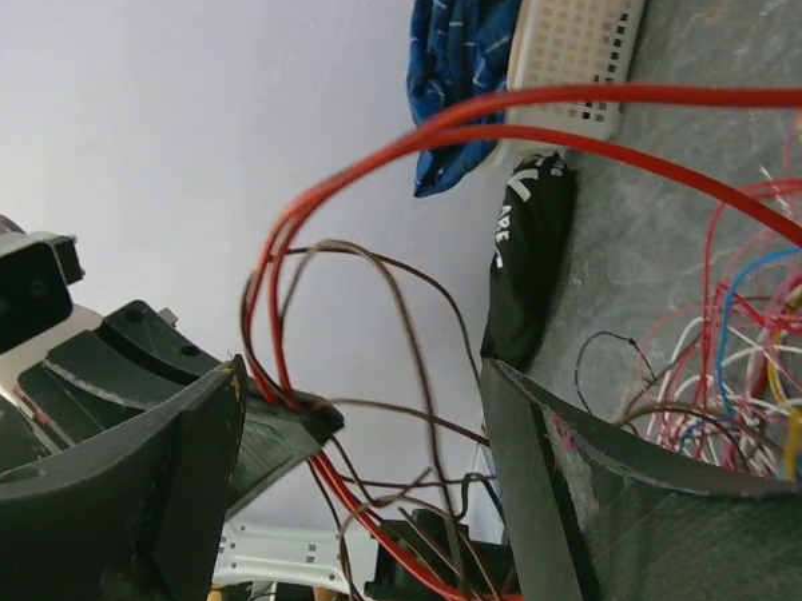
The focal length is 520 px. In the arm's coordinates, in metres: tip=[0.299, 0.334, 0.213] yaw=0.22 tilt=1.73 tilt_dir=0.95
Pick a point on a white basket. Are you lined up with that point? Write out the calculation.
White basket: at (578, 22)
Spot straight below the gripper: right of the picture
Offset right in the picture ≈ 0.276 m (measured in the arm's xy plane; from this camera angle, the point appears left of the landing spot)
Offset up in the picture ≈ 0.285 m
Picture right, in the arm's axes = (cos(yaw), sin(yaw)) = (cos(0.22), sin(0.22)) = (0.976, 0.218)
Picture up, in the arm's axes = (-sin(yaw), cos(yaw)) = (-0.218, 0.976)
Move = offset right × picture right + offset up × picture up = 0.276 × (0.976, 0.218) + 0.285 × (-0.218, 0.976) = (0.207, 0.338) m
Goal = tip + move = (0.299, 0.334) + (0.207, 0.338) = (0.506, 0.672) m
Distance to move = √(0.207² + 0.338²) = 0.396 m
Lined up (within 0.02 m)? 0.396 ≥ 0.02, so no
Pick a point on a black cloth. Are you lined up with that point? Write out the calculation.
Black cloth: at (536, 215)
Spot straight below the gripper: right of the picture
Offset right in the picture ≈ 0.134 m (measured in the arm's xy plane; from this camera angle, the point appears left of the landing spot)
Offset up in the picture ≈ 0.401 m
Picture right, in the arm's axes = (cos(yaw), sin(yaw)) = (cos(0.22), sin(0.22)) = (0.976, 0.218)
Picture up, in the arm's axes = (-sin(yaw), cos(yaw)) = (-0.218, 0.976)
Move = offset right × picture right + offset up × picture up = 0.134 × (0.976, 0.218) + 0.401 × (-0.218, 0.976) = (0.043, 0.421) m
Goal = tip + move = (0.299, 0.334) + (0.043, 0.421) = (0.342, 0.755) m
Distance to move = √(0.043² + 0.421²) = 0.423 m
Lined up (within 0.02 m)? 0.423 ≥ 0.02, so no
